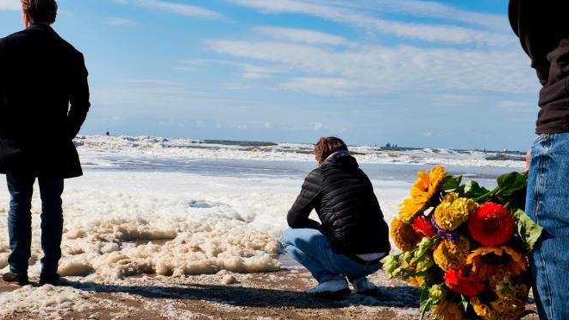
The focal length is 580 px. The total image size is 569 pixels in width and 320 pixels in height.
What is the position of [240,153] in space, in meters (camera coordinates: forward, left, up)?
(33.18, 2.51, 0.34)

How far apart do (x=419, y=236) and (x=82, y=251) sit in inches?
185

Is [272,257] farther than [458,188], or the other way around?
[272,257]

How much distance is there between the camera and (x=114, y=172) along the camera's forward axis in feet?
50.9

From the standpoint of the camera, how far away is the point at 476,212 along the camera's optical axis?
1.69m

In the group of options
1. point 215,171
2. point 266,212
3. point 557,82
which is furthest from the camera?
point 215,171

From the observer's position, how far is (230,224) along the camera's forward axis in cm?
719

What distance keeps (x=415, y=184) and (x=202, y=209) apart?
6.60m

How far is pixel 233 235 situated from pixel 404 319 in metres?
2.77

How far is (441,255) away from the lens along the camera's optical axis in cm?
174

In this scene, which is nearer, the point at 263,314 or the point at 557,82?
the point at 557,82

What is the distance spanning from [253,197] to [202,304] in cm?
527

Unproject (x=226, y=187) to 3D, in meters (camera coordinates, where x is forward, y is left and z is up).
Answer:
(12.30, 1.22, -0.58)

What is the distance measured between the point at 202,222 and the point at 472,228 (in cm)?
574

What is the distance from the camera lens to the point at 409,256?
6.14 ft

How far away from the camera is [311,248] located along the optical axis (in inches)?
185

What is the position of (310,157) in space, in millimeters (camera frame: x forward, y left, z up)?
(32476, -1464, 142)

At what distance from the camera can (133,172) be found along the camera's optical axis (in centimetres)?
1588

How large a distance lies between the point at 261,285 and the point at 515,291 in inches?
137

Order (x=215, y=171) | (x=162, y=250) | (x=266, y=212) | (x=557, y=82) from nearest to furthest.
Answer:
(x=557, y=82) < (x=162, y=250) < (x=266, y=212) < (x=215, y=171)

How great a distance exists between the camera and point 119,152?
29959 millimetres

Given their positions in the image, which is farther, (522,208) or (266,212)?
(266,212)

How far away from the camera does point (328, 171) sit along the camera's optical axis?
4.59 meters
